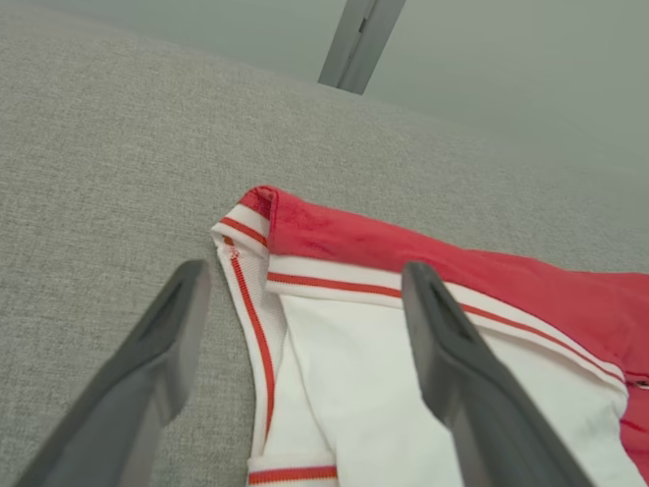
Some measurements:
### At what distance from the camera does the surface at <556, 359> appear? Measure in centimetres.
21.9 centimetres

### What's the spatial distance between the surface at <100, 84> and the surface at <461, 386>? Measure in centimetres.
28.9 centimetres

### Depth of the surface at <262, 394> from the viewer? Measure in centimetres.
17.5 centimetres

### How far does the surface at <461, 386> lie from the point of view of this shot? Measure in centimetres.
7.6 centimetres

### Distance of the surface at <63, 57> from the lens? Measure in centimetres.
29.6 centimetres

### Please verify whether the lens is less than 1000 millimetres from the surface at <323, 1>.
yes

